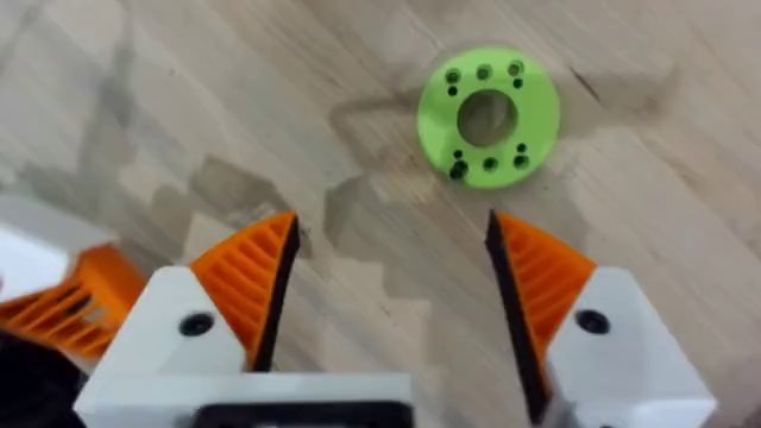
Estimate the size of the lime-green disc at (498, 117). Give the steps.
Real size ≈ 8.8 cm
Edges: (417, 117), (559, 117)
Size in pixels = 559 - 417 = 142 px
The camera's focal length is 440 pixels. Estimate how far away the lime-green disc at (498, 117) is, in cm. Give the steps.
Depth = focal length * real size / size in pixels = 440 * 8.8 / 142 = 27.3 cm
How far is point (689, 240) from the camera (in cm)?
29.4
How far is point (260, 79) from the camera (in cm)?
30.6
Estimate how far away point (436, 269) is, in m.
0.320
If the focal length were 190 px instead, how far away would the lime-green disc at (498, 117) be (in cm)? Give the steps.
Depth = focal length * real size / size in pixels = 190 * 8.8 / 142 = 11.8 cm
